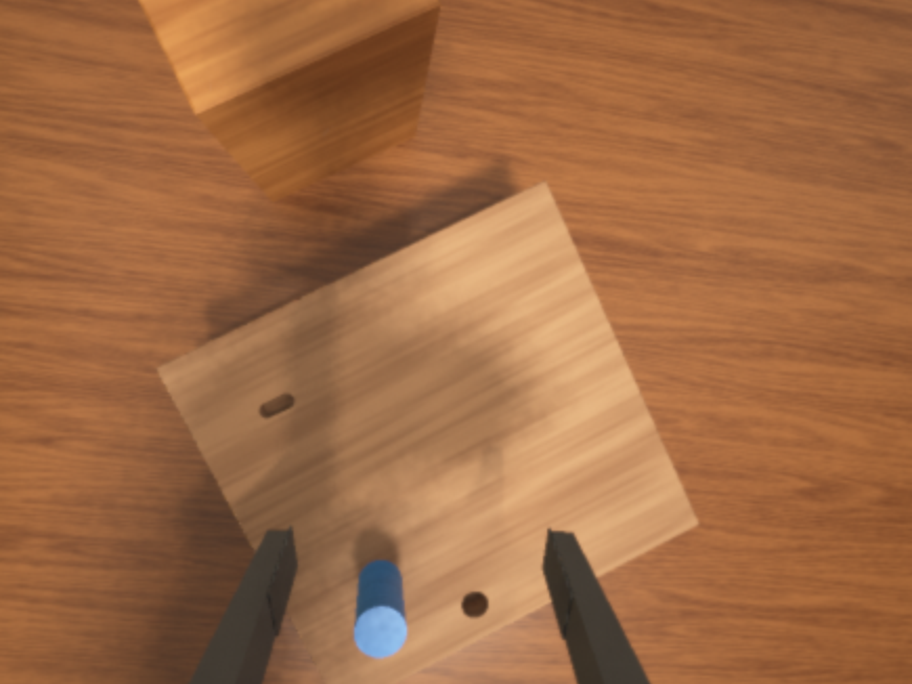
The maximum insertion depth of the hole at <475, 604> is 1.0 centimeters.
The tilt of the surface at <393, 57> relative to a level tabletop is 90°.
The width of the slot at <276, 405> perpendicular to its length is 0.5 centimeters.
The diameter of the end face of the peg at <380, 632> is 1.6 centimeters.
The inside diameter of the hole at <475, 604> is 1.0 centimeters.
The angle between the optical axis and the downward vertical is 10°.
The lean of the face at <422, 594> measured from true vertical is 90°.
